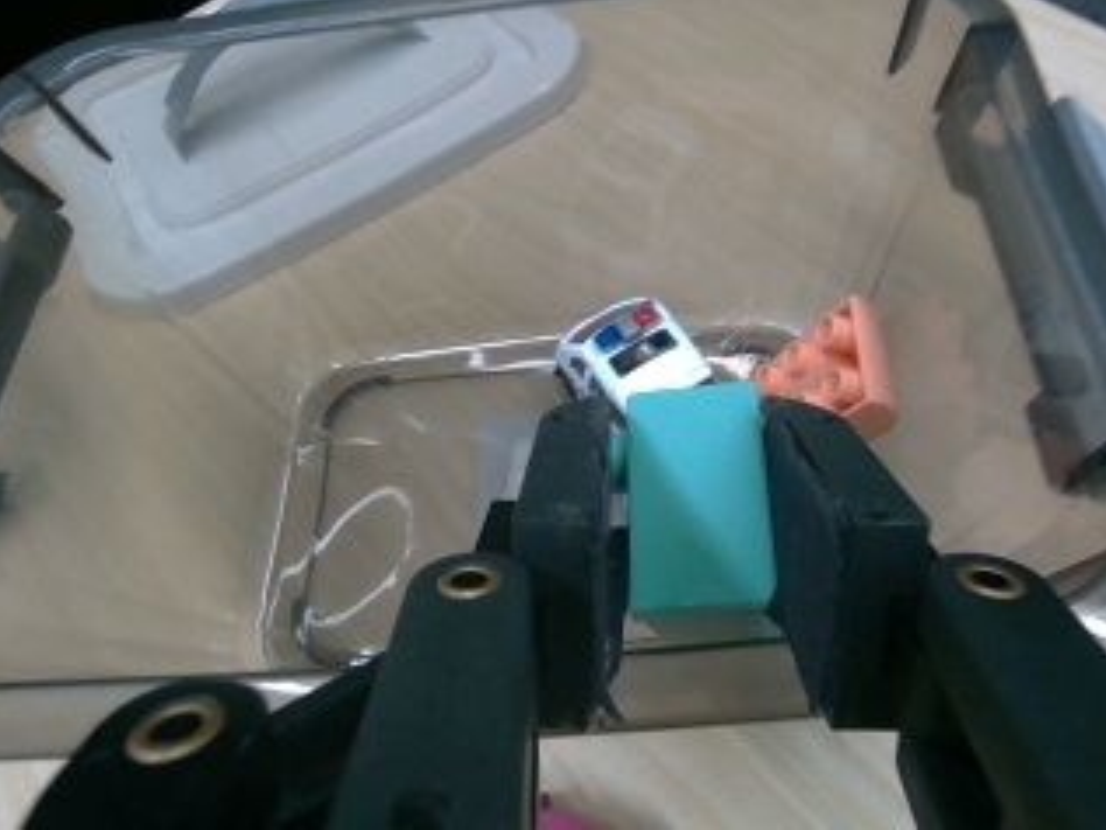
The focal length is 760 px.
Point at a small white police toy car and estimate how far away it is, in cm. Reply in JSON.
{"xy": [635, 348], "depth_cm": 22.9}
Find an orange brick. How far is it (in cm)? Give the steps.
Pixel: (834, 365)
Edge pixels: (806, 333), (882, 434)
Size in the image = √((882 − 806)² + (434 − 333)²) = 126 px
Physical size ≈ 3.5 cm
Distance from the camera = focal length × physical size / size in the image = 760 × 3.5 / 126 = 21.1 cm
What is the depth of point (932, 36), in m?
0.169
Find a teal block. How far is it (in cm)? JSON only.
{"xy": [694, 516], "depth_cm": 9.4}
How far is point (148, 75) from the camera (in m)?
0.188
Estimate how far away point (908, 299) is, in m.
0.199
